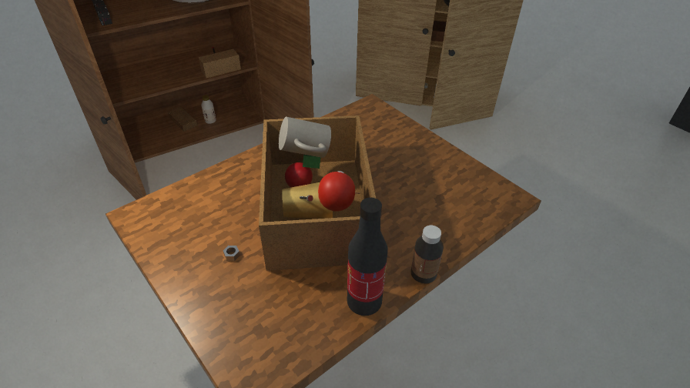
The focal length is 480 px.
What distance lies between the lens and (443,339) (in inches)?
60.34

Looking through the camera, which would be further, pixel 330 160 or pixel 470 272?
pixel 470 272

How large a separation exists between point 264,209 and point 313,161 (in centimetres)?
19.2

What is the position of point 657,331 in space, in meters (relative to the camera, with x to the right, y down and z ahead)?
(1.015, 0.447, 1.562)

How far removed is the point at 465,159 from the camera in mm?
1102

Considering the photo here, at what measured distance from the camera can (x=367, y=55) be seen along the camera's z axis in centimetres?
238.1

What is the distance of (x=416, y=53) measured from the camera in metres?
2.311

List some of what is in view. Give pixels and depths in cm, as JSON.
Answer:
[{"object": "block", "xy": [311, 162], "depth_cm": 97.7}, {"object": "cup", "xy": [302, 205], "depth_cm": 90.4}, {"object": "bottle", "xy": [427, 255], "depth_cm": 79.8}, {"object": "mug", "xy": [304, 137], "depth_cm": 91.9}]

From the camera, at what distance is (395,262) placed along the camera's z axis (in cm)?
88.3

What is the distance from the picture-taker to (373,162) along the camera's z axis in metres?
1.090

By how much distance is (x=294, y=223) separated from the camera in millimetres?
789

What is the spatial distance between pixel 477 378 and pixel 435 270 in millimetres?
777

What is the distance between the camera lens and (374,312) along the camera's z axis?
0.804m

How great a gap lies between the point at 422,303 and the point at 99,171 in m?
1.492

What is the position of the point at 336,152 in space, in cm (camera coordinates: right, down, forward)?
(-1.8, -9.3, 106.8)

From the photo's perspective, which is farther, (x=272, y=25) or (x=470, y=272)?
(x=272, y=25)

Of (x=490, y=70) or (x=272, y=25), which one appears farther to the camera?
(x=490, y=70)

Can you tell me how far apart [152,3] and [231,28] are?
435 millimetres
